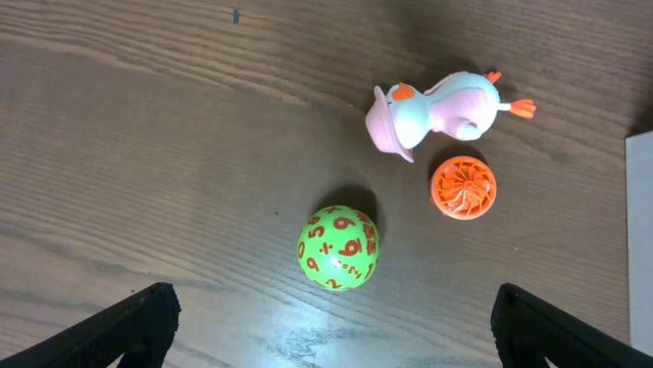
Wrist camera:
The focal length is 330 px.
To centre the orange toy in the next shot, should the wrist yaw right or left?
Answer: right
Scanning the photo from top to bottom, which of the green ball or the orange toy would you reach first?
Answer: the orange toy
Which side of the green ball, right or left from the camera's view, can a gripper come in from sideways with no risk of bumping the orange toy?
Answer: left
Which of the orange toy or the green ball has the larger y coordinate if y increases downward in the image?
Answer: the green ball
